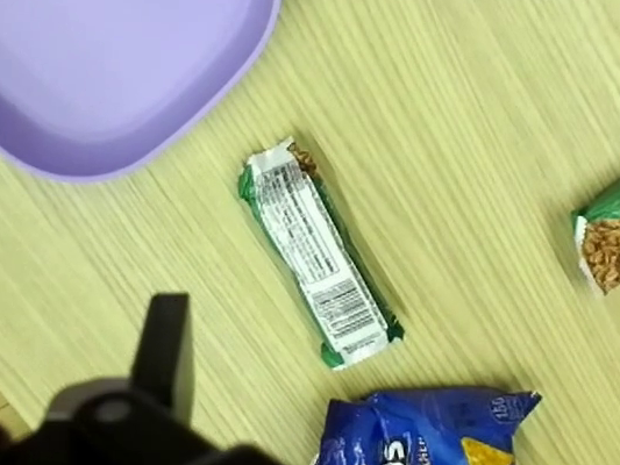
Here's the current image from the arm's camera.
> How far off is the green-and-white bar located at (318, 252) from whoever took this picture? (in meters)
approximately 0.459 m
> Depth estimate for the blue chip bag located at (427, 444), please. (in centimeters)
approximately 48.9 cm
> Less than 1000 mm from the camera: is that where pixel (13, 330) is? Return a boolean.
true
